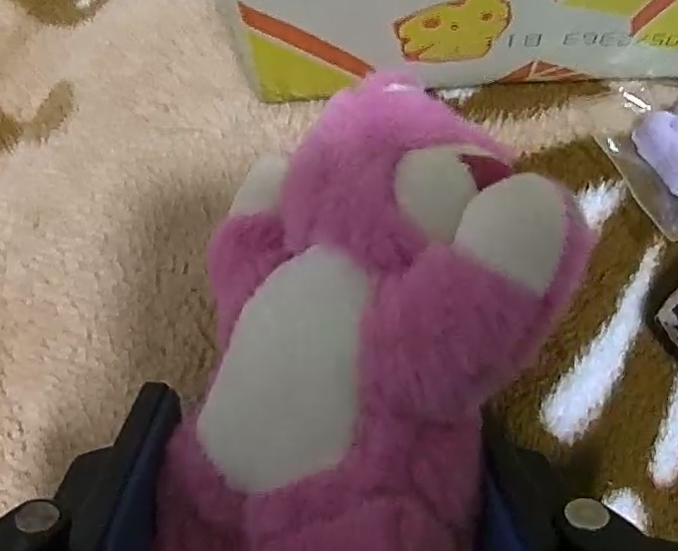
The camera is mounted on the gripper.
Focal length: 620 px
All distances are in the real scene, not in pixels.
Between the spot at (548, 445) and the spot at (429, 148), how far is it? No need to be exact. 0.08 m
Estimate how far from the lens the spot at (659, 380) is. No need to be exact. 0.14 m
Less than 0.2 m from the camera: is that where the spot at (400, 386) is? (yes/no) yes
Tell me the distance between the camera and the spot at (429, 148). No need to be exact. 0.10 m
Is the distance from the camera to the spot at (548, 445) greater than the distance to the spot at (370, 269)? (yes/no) yes
